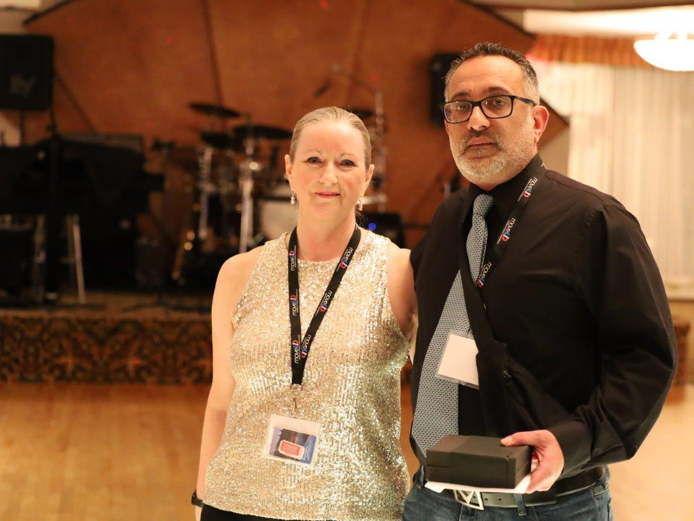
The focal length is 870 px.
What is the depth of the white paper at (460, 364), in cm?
146.9
